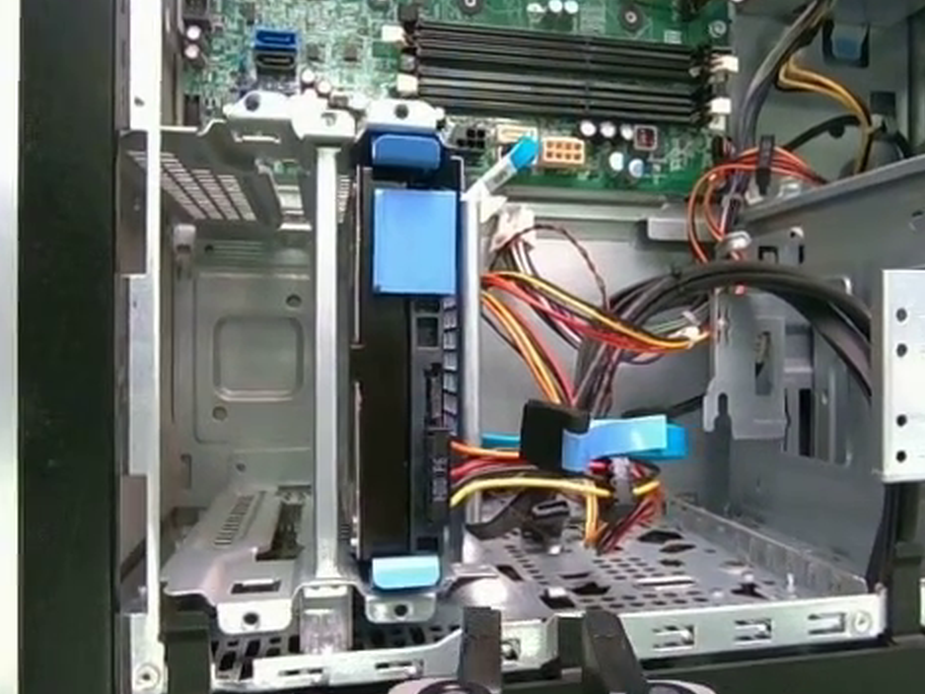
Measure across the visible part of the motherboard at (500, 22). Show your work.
Actual size: about 24.8 cm
Endpoints: (180, 16), (730, 28)
Size in the image = sqrt((730 - 180)^2 + (28 - 16)^2) = 550 px
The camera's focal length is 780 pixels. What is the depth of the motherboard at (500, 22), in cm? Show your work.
Distance from the camera = focal length * actual size / size in the image = 780 * 24.8 / 550 = 35.2 cm
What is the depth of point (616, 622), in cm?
14.6
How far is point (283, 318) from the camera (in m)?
0.34
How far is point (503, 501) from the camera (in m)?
0.30
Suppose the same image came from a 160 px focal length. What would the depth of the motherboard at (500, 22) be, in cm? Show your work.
Distance from the camera = focal length * actual size / size in the image = 160 * 24.8 / 550 = 7.2 cm
